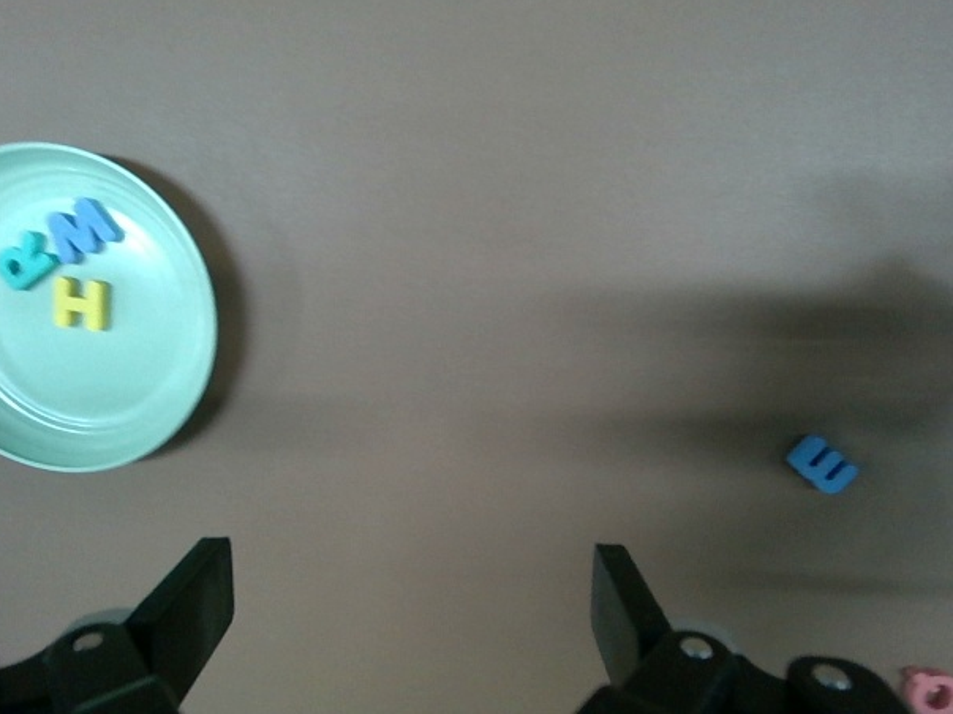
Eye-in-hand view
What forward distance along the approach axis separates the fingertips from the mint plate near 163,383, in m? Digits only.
0.225
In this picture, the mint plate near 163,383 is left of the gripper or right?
left
